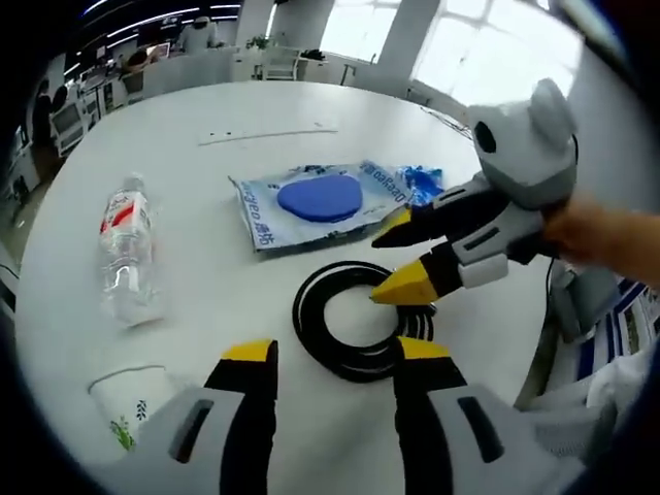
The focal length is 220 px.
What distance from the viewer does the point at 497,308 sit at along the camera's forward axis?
9.13 inches

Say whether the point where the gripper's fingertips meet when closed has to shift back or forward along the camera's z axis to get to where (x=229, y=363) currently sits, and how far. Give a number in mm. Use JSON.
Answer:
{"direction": "back", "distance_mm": 47}

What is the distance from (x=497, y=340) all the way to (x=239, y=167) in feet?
1.37

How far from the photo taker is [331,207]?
0.794ft

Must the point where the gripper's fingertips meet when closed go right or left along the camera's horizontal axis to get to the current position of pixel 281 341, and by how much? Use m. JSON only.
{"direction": "left", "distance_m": 0.040}

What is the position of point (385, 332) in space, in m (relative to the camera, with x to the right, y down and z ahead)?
(0.044, 0.077, 0.180)

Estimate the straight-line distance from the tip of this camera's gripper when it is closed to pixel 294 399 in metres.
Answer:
0.07

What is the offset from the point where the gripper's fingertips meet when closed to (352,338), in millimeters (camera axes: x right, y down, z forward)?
(16, 27, 45)

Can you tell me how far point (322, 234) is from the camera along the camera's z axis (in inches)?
8.55

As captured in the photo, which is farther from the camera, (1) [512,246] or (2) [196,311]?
(2) [196,311]

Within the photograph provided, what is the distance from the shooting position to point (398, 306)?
0.19m

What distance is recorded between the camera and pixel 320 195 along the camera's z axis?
0.825ft

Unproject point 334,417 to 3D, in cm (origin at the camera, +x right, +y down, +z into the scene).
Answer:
(-0.1, 12.7, 12.5)

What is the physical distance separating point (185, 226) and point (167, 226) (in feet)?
0.08

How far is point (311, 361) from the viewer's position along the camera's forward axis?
15.0 centimetres

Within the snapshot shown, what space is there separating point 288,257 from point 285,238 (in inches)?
0.70

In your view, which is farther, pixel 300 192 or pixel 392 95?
pixel 392 95

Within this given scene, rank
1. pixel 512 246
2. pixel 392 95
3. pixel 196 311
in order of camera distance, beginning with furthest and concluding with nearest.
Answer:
pixel 392 95 → pixel 196 311 → pixel 512 246

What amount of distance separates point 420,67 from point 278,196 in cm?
293.9

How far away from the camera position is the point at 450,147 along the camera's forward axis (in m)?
0.65

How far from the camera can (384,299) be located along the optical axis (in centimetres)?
14.3

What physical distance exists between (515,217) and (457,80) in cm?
268.5

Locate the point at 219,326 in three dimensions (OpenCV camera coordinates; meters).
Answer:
(-0.092, 0.063, 0.146)

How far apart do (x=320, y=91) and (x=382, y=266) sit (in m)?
0.79

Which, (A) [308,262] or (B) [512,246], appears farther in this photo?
(A) [308,262]

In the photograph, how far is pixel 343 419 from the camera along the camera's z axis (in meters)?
0.12

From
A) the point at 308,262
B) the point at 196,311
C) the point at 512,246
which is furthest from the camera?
the point at 308,262
